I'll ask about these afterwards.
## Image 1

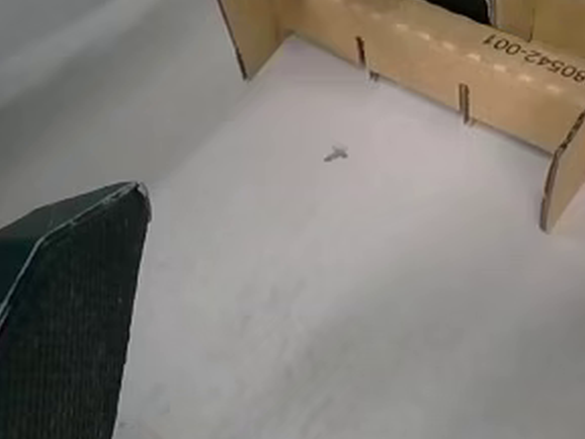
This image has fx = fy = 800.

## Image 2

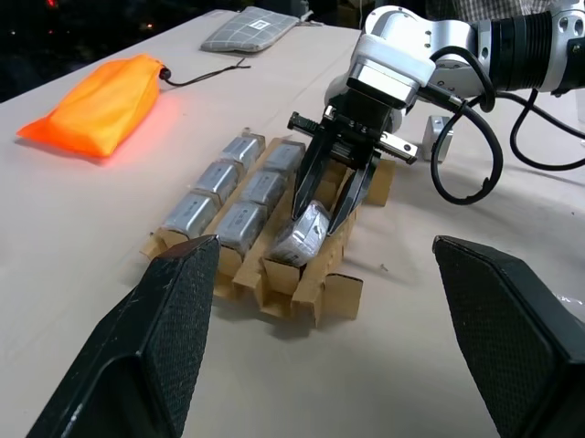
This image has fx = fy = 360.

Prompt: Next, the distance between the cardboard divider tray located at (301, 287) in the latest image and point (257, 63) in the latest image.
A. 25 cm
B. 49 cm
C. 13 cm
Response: B. 49 cm

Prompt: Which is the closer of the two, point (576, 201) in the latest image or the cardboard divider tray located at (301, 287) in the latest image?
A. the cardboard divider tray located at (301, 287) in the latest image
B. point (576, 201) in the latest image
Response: A. the cardboard divider tray located at (301, 287) in the latest image

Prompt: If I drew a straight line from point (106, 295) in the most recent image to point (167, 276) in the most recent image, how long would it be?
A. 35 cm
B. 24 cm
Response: B. 24 cm

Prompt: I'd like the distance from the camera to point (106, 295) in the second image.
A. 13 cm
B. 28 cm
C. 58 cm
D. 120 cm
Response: B. 28 cm

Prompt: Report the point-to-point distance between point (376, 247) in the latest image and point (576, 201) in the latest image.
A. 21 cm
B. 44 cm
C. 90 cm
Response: A. 21 cm

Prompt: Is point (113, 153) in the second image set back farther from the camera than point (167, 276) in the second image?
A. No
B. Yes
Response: B. Yes

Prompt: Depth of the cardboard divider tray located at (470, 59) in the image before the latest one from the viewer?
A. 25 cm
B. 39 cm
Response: A. 25 cm

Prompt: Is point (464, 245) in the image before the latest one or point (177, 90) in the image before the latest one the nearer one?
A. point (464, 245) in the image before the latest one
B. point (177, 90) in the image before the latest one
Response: A. point (464, 245) in the image before the latest one

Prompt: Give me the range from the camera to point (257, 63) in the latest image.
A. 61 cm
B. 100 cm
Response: A. 61 cm

